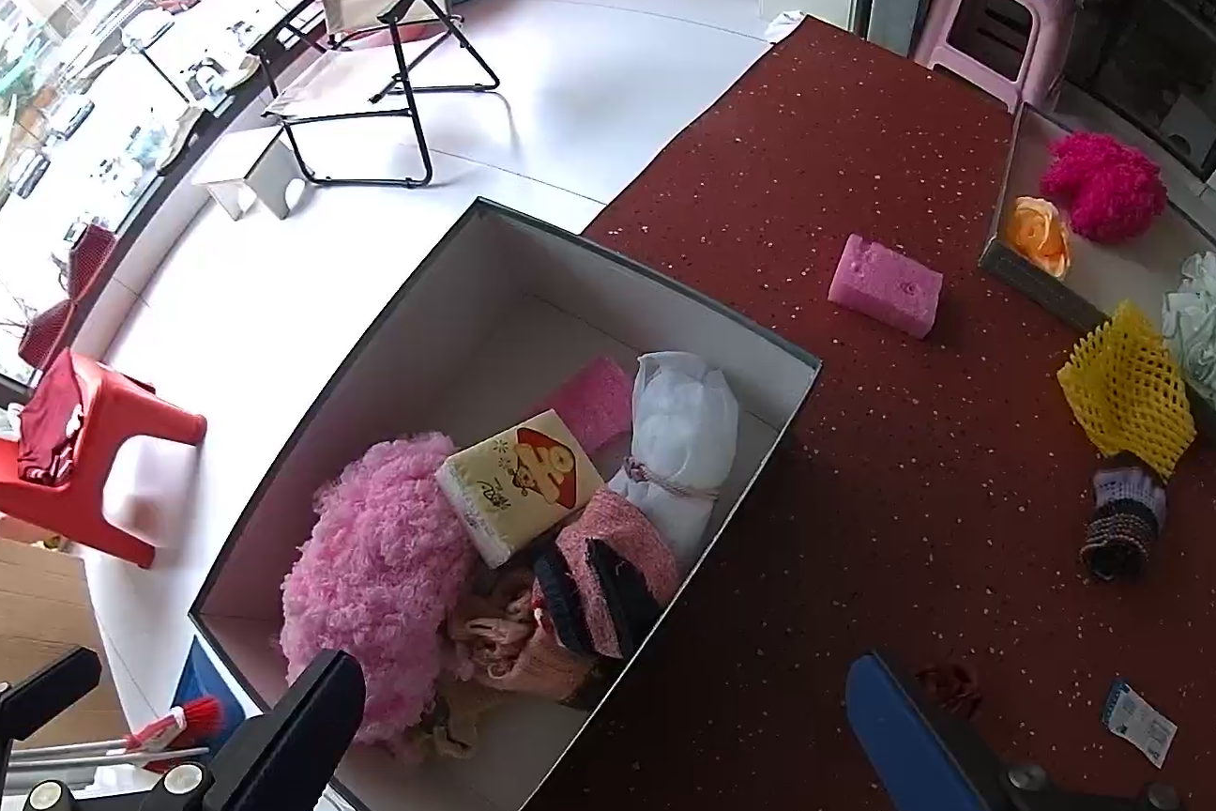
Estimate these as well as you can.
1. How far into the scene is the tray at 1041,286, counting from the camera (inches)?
Approximately 11.6 in.
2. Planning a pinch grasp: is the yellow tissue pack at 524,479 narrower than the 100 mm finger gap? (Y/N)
Y
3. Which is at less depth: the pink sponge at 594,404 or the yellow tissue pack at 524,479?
That's the yellow tissue pack.
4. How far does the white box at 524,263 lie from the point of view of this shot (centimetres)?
It's roughly 32.8 cm from the lens.
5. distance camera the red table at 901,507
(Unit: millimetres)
Close to 301 mm.
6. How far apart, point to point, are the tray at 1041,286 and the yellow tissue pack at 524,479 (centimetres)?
Straight line: 36.4 cm.
